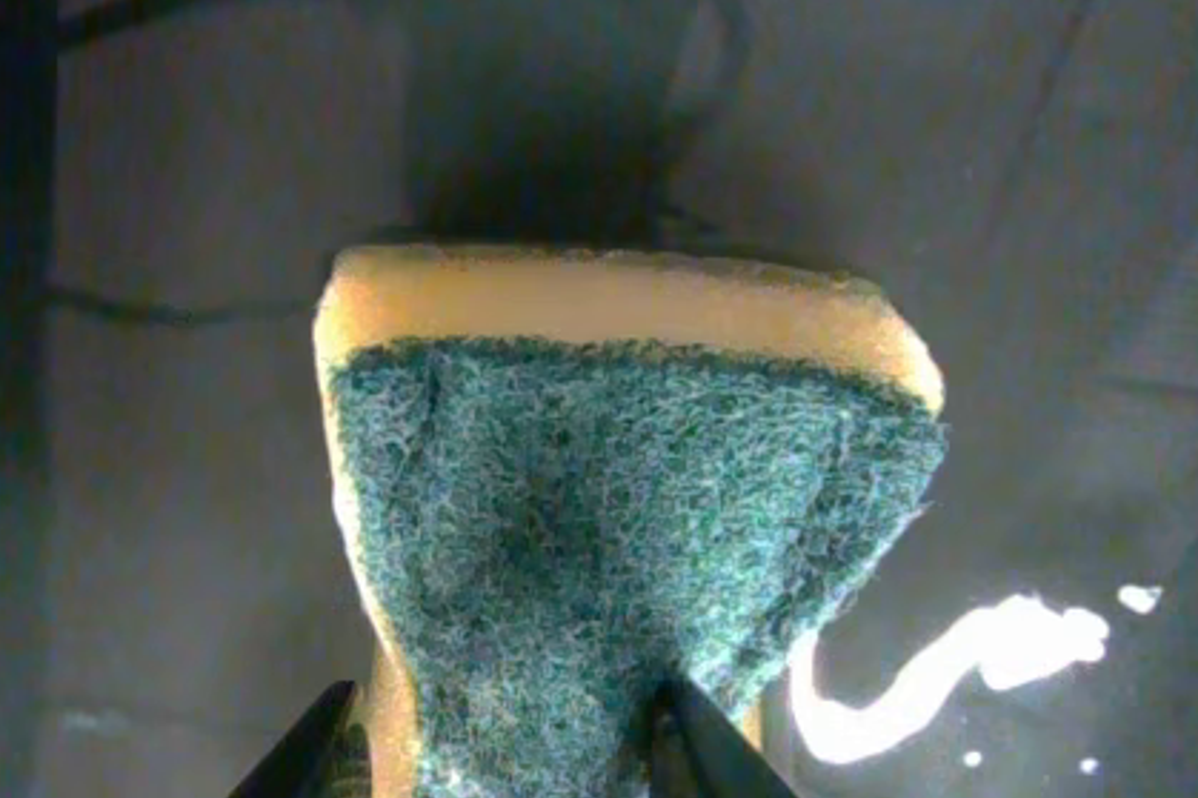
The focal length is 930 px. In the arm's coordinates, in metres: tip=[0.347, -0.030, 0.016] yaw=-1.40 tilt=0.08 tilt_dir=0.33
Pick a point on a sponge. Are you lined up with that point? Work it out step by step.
Sponge: at (633, 542)
Spot straight below the gripper: (508, 728)
Gap right in the image ≈ 0.011 m
Gap up in the image ≈ 0.024 m
Image right, in the arm's axes = (cos(yaw), sin(yaw)) = (cos(-1.40), sin(-1.40)) = (0.170, -0.985)
Image up, in the arm's axes = (-sin(yaw), cos(yaw)) = (0.985, 0.170)
Move = gap right × image right + gap up × image up = 0.011 × (0.170, -0.985) + 0.024 × (0.985, 0.170) = (0.026, -0.007) m
New position = tip + move = (0.347, -0.030) + (0.026, -0.007) = (0.373, -0.037) m
Length of the move = √(0.026² + (-0.007)²) = 0.027 m
Lined up (within 0.02 m)? 0.027 ≥ 0.02, so no
